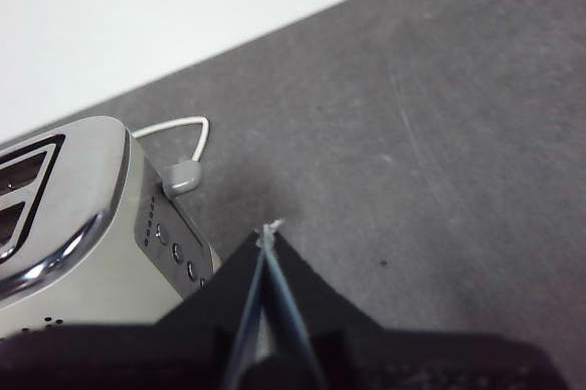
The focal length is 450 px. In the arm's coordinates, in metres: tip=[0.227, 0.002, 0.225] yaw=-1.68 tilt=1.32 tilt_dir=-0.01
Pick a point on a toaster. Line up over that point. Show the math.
Toaster: pixel (54, 215)
Where the gripper would land: below the image
Offset right in the image ≈ -0.136 m
Offset up in the image ≈ 0.085 m
Image right, in the arm's axes = (cos(yaw), sin(yaw)) = (cos(-1.68), sin(-1.68)) = (-0.109, -0.994)
Image up, in the arm's axes = (-sin(yaw), cos(yaw)) = (0.994, -0.109)
Move = offset right * image right + offset up * image up = -0.136 * (-0.109, -0.994) + 0.085 * (0.994, -0.109) = (0.099, 0.126) m
Goal = tip + move = (0.227, 0.002) + (0.099, 0.126) = (0.326, 0.128) m
Length of the move = sqrt(0.099^2 + 0.126^2) = 0.160 m
Lined up before the move (within 0.02 m)? 0.160 >= 0.02, so no
